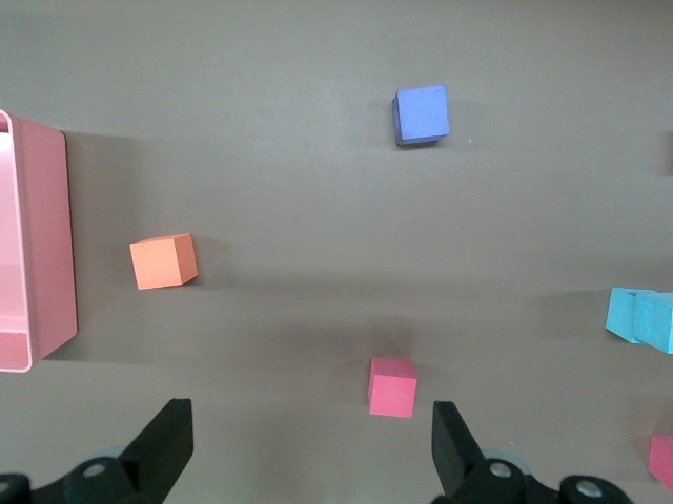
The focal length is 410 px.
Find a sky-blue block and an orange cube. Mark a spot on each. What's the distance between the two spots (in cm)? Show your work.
Sky-blue block: at (419, 107), depth ≈ 49.1 cm
Orange cube: at (164, 261), depth ≈ 52.8 cm
Gap across the image ≈ 37.4 cm
Depth gap = 52.8 - 49.1 = 3.7 cm
Straight-line distance = √(gap across the image² + depth gap²) = √(37.4² + 3.7²) = 37.6 cm
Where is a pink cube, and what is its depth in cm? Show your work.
Location: (393, 375)
Opposite edges: (389, 415), (395, 359)
Apparent size = √((395 - 389)² + (415 - 359)²) = 56 px
Actual size ≈ 7.8 cm
Depth = focal length × actual size / apparent size = 410 × 7.8 / 56 = 57.1 cm
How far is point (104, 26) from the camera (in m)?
0.54
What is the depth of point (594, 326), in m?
0.59
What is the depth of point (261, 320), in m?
0.60
